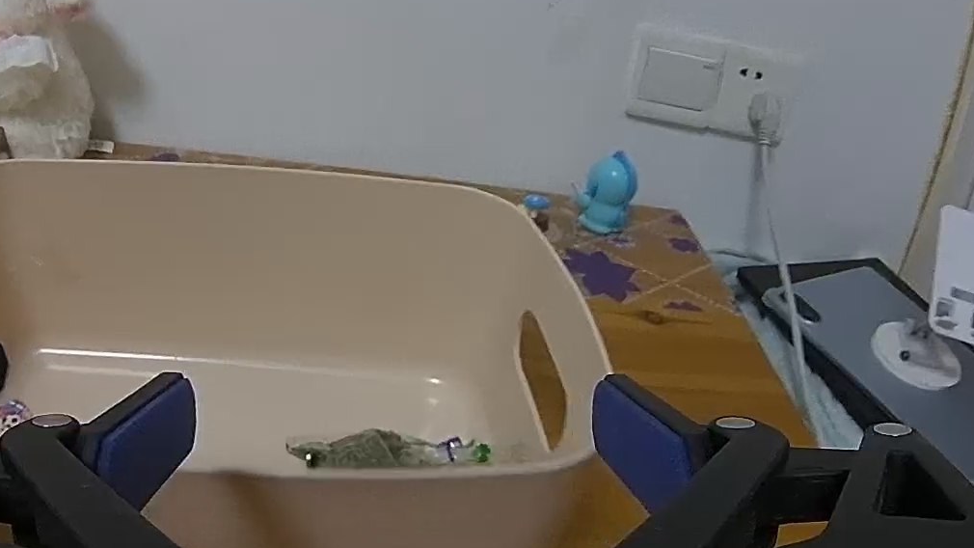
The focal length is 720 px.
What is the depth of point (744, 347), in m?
0.459
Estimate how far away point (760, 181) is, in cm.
66.5
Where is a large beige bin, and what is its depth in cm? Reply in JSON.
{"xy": [319, 304], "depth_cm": 37.5}
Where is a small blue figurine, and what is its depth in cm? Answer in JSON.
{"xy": [613, 178], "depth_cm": 58.3}
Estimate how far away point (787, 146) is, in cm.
64.8
